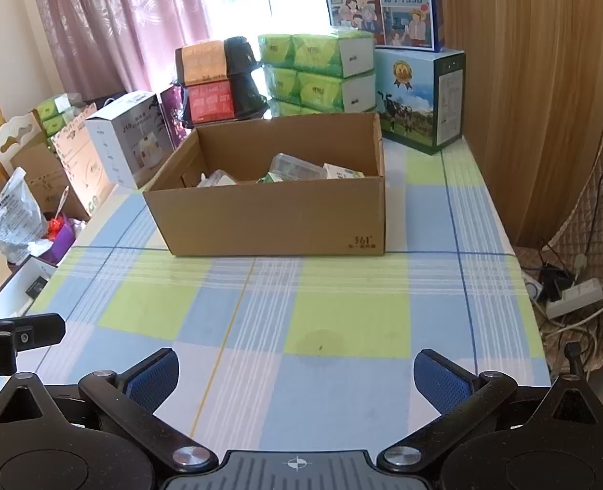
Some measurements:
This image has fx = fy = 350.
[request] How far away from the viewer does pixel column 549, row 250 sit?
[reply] In this image, the depth of pixel column 549, row 250 is roughly 34.7 inches.
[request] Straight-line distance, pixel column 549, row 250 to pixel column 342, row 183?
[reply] Going straight from pixel column 549, row 250 to pixel column 342, row 183 covers 32.3 inches.
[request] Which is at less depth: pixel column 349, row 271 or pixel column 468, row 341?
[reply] Between pixel column 349, row 271 and pixel column 468, row 341, the lens is nearest to pixel column 468, row 341.
